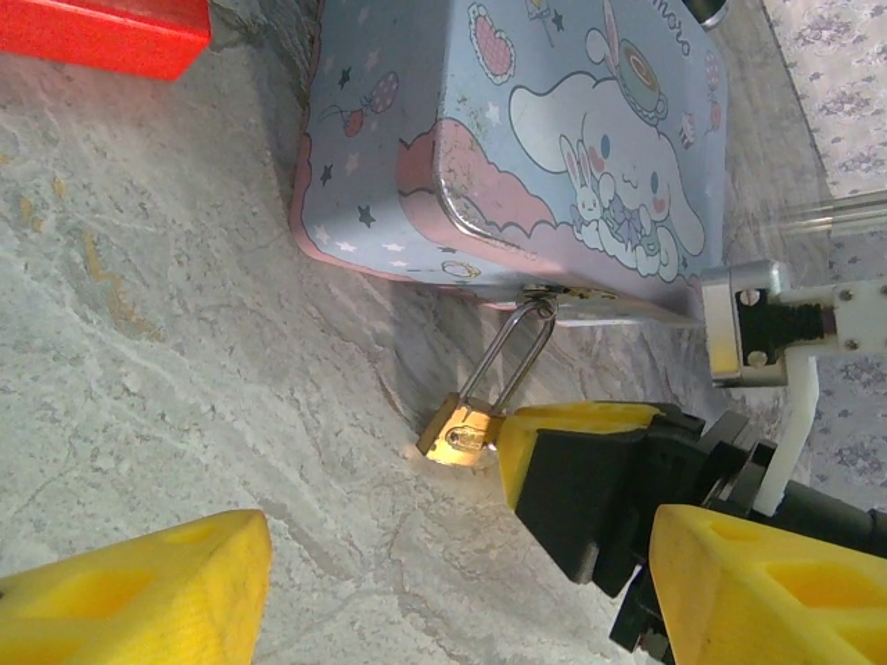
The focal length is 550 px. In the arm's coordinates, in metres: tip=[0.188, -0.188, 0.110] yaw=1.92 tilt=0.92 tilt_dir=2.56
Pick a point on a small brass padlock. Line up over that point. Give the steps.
Small brass padlock: pixel (462, 431)
Where the gripper would land: (217, 463)
Offset right in the picture ≈ 0.083 m
Offset up in the picture ≈ 0.004 m
Picture right, in the arm's axes = (cos(yaw), sin(yaw)) = (cos(1.92), sin(1.92)) = (-0.342, 0.940)
Picture up, in the arm's axes = (-sin(yaw), cos(yaw)) = (-0.940, -0.342)
Move = offset right * picture right + offset up * picture up = 0.083 * (-0.342, 0.940) + 0.004 * (-0.940, -0.342) = (-0.032, 0.077) m
Target = tip + move = (0.188, -0.188) + (-0.032, 0.077) = (0.156, -0.111) m
Distance to move = sqrt((-0.032)^2 + 0.077^2) = 0.083 m
Already lined up (within 0.02 m)? 0.083 >= 0.02, so no
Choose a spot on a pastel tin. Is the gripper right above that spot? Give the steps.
Pastel tin: pixel (555, 125)
Where the gripper would land: (217, 463)
Offset right in the picture ≈ 0.062 m
Offset up in the picture ≈ 0.099 m
Picture right, in the arm's axes = (cos(yaw), sin(yaw)) = (cos(1.92), sin(1.92)) = (-0.342, 0.940)
Picture up, in the arm's axes = (-sin(yaw), cos(yaw)) = (-0.940, -0.342)
Move = offset right * picture right + offset up * picture up = 0.062 * (-0.342, 0.940) + 0.099 * (-0.940, -0.342) = (-0.114, 0.024) m
Target = tip + move = (0.188, -0.188) + (-0.114, 0.024) = (0.074, -0.164) m
Distance to move = sqrt((-0.114)^2 + 0.024^2) = 0.116 m
Lined up (within 0.02 m)? 0.116 >= 0.02, so no
